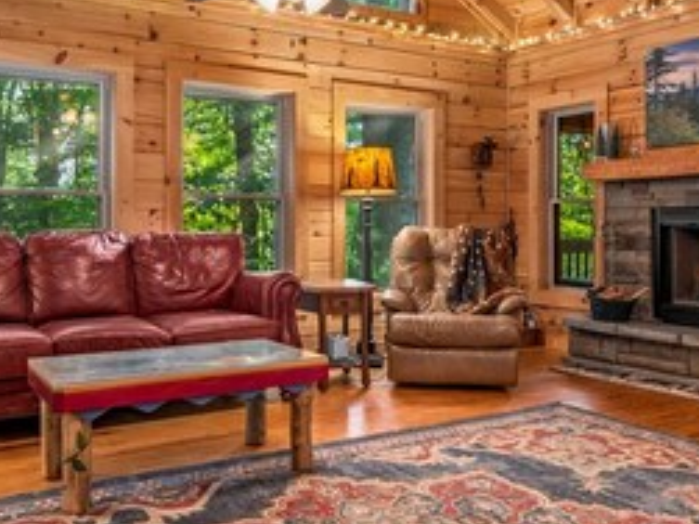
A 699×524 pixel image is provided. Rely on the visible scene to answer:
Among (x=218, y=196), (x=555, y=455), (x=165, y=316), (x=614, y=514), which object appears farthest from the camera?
(x=218, y=196)

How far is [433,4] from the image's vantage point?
21.2 feet

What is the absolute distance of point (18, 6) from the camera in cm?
471

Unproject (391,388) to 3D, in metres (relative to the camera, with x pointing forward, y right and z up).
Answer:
(4.86, 0.26, -0.79)

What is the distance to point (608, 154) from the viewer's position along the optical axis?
5905 mm

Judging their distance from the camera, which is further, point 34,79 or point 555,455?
point 34,79

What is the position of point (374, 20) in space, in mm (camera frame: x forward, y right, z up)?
(6123, 196, 1954)

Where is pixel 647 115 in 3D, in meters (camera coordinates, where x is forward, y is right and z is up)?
(5.69, 2.21, 1.10)

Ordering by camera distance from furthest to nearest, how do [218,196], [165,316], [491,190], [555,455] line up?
[491,190], [218,196], [165,316], [555,455]

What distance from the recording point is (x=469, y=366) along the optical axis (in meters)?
4.72

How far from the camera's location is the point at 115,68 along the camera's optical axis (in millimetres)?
5039

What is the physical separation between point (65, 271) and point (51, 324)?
37 cm

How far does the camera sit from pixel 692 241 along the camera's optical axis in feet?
18.4

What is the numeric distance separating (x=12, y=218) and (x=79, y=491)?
271 cm

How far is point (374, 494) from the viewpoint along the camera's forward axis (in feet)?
9.68

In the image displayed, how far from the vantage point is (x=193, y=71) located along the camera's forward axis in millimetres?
5364

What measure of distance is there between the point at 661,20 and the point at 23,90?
14.9 feet

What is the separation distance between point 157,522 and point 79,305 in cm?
206

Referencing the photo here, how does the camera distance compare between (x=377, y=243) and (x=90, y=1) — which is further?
(x=377, y=243)

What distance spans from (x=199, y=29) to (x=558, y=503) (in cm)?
401

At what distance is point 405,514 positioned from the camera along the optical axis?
9.04ft

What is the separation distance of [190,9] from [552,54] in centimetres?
309

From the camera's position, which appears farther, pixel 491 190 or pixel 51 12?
pixel 491 190
